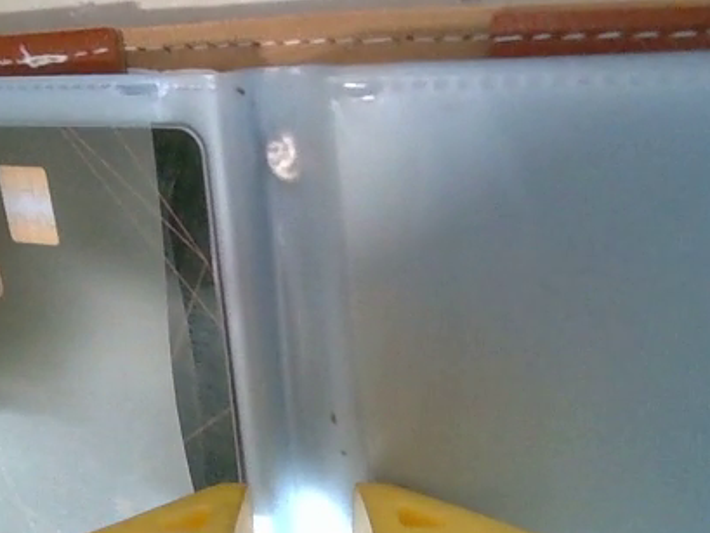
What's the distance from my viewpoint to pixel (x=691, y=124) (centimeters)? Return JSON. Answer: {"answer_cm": 6.8}
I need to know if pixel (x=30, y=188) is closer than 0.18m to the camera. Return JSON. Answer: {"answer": true}
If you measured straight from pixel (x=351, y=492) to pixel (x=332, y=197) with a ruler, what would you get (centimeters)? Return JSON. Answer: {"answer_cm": 4.2}
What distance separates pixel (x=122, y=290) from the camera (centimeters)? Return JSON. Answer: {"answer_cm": 8.9}
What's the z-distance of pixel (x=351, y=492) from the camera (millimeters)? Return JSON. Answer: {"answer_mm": 94}
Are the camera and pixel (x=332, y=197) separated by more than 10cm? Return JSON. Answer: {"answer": false}
